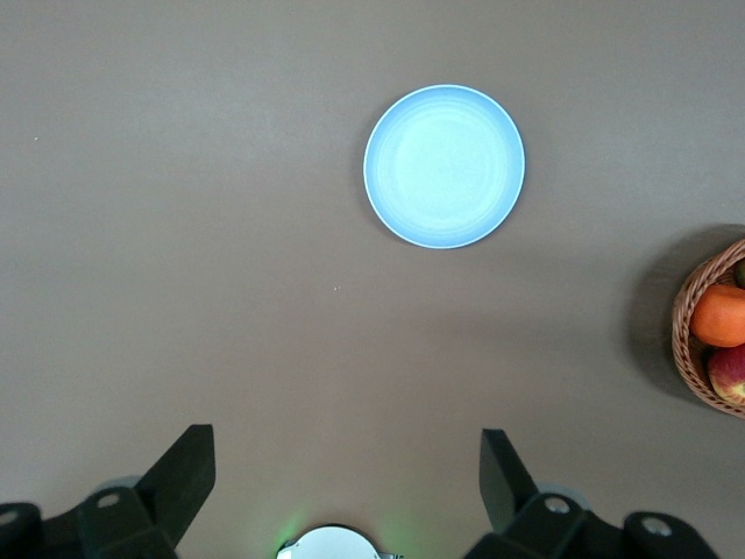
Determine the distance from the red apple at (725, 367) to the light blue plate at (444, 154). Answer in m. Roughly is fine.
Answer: 0.43 metres.
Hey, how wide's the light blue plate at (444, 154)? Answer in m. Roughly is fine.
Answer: 0.20 metres.
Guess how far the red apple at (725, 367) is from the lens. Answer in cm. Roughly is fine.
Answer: 54 centimetres.
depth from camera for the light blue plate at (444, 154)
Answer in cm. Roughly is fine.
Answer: 57 centimetres.
